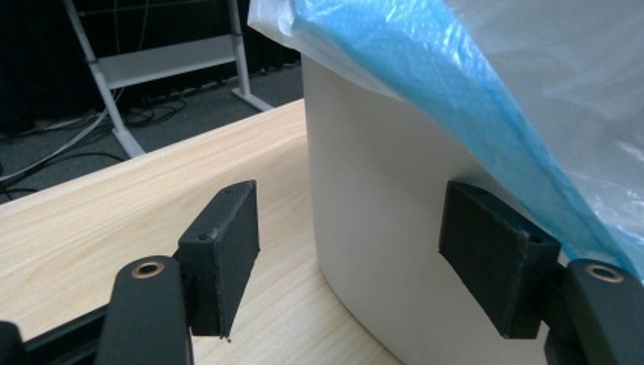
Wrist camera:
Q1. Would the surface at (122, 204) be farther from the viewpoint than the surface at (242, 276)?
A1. Yes

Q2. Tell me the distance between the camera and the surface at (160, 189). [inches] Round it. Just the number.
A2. 12

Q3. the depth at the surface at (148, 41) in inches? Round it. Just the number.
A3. 70

